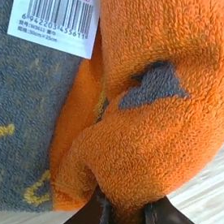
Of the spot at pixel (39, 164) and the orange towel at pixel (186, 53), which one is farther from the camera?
the spot at pixel (39, 164)
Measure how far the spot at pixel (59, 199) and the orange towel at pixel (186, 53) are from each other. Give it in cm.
8.0 centimetres
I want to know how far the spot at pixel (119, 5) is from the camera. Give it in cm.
10.5 centimetres
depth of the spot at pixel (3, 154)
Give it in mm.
122 millimetres
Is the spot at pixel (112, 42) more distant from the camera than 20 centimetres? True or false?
false
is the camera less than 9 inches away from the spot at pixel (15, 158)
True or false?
true
